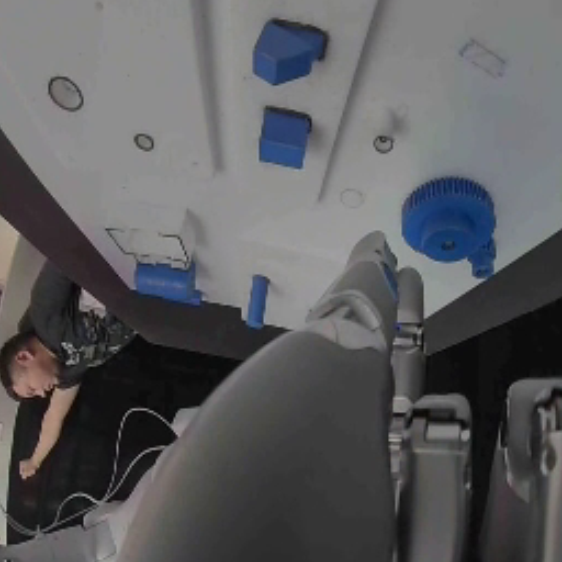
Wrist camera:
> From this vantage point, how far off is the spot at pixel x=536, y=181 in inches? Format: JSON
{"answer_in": 5.1}
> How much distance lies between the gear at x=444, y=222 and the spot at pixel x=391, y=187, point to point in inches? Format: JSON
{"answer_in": 1.4}
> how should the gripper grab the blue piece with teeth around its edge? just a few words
grip it by its outer rim
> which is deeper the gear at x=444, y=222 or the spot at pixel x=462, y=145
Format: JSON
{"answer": "gear at x=444, y=222"}
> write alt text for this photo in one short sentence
a grey robot hand reaches toward a pale board with blue parts on it while a person is off to the side.
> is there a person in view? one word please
yes
